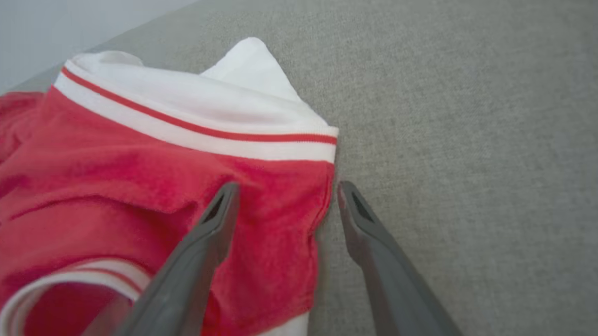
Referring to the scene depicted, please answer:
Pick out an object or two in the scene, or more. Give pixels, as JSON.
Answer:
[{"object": "garment", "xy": [123, 183]}]

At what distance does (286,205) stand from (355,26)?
12.4 centimetres

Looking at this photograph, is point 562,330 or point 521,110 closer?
point 562,330

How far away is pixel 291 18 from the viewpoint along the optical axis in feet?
0.610

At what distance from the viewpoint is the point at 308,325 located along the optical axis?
9.8 centimetres

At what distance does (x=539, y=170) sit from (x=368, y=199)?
6.6 centimetres

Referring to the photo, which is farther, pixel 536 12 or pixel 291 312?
pixel 536 12

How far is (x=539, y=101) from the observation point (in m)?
0.106

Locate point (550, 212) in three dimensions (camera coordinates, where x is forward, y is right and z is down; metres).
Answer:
(0.090, 0.092, 0.016)

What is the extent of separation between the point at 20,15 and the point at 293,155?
0.712 metres

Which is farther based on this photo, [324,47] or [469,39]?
[324,47]

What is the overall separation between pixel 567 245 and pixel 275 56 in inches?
6.72

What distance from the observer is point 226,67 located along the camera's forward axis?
0.565 feet

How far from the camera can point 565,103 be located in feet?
0.336

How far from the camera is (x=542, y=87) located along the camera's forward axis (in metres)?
0.108

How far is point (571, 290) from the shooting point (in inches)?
3.17

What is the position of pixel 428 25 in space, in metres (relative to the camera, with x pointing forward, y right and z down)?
(0.141, 0.074, -0.082)

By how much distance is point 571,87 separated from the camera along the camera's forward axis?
105 mm
